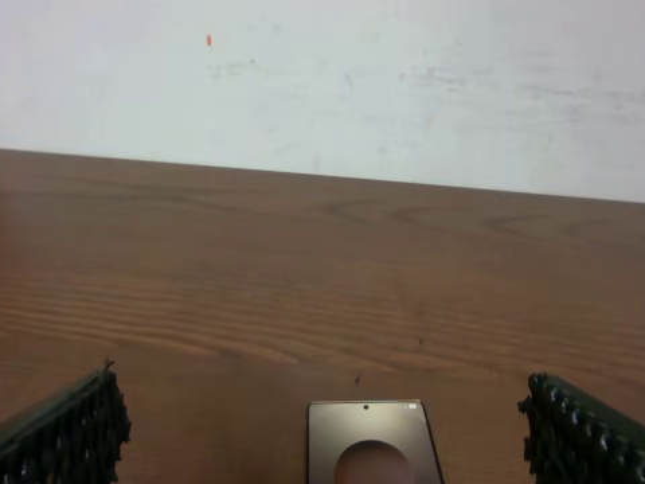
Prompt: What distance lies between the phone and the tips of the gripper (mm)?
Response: It's 191 millimetres.

